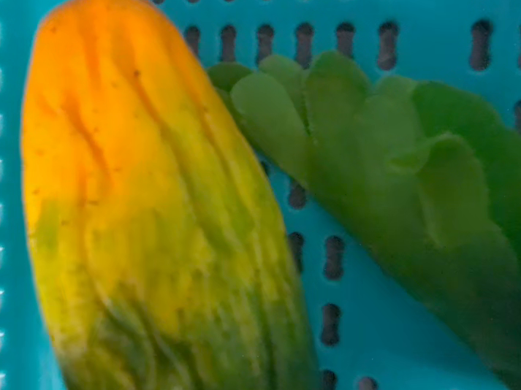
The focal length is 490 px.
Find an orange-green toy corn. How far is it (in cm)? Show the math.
Position in the image: (145, 194)
Edge pixels: (52, 348), (300, 281)
Apparent span = sqrt((300 - 52)^2 + (348 - 281)^2) = 257 px
True span: about 4.4 cm
Distance = focal length * true span / apparent span = 490 * 4.4 / 257 = 8.4 cm
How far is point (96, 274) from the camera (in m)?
0.081
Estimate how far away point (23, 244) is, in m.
0.134
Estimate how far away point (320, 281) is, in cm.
11.6
